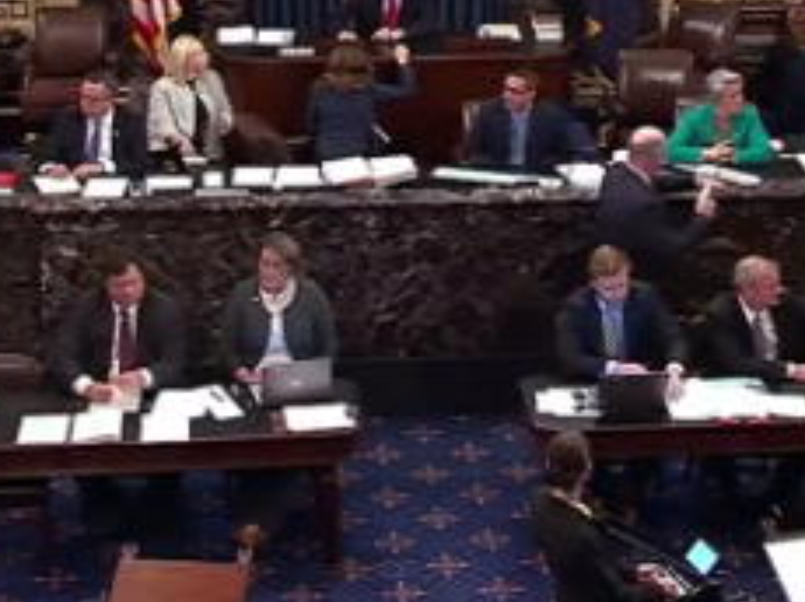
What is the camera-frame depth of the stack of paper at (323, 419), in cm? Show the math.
Opposite edges: (282, 419), (354, 415)
Actual size across the line of sight ≈ 28.9 cm
Apparent size = √((354 − 282)² + (419 − 415)²) = 72 px
Focal length ≈ 2050 px
Distance = focal length × actual size ÷ apparent size = 2050 × 28.9 ÷ 72 = 822.8 cm
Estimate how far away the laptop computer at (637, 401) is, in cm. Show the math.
Opposite edges: (596, 397), (668, 397)
Actual size across the line of sight ≈ 28.6 cm
Apparent size = 668 − 596 = 72 px
Distance = focal length × actual size ÷ apparent size = 2050 × 28.6 ÷ 72 = 814.3 cm
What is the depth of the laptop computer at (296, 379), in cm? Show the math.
Opposite edges: (260, 387), (333, 377)
Actual size across the line of sight ≈ 30.3 cm
Apparent size = √((333 − 260)² + (387 − 377)²) = 74 px
Distance = focal length × actual size ÷ apparent size = 2050 × 30.3 ÷ 74 = 839.4 cm
